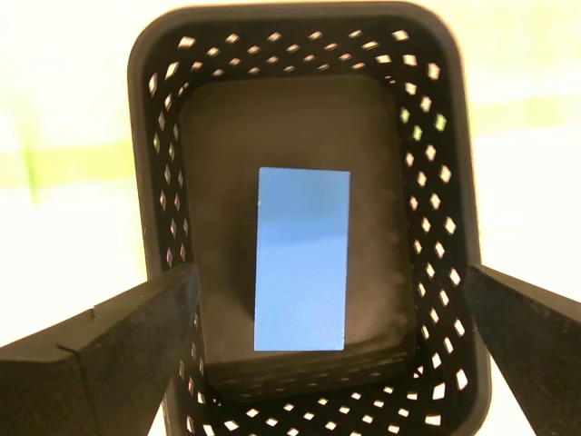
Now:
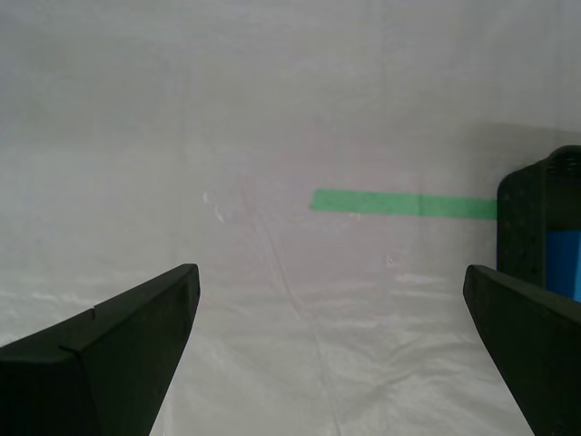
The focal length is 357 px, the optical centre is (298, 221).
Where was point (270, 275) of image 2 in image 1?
out of view
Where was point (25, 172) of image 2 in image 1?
out of view
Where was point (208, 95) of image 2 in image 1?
out of view
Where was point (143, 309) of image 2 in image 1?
on the gripper
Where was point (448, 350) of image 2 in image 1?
hidden
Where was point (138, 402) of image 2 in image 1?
on the gripper
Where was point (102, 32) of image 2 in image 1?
out of view
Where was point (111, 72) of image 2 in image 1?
out of view
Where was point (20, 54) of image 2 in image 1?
out of view
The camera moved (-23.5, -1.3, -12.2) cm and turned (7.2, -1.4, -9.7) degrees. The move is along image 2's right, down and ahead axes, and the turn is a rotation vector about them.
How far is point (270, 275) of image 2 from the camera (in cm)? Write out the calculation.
Match in image 1: out of view, so can't triangulate
Depth ≈ 29.1 cm
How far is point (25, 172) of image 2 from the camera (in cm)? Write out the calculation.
Match in image 1: out of view, so can't triangulate
Depth ≈ 27.9 cm
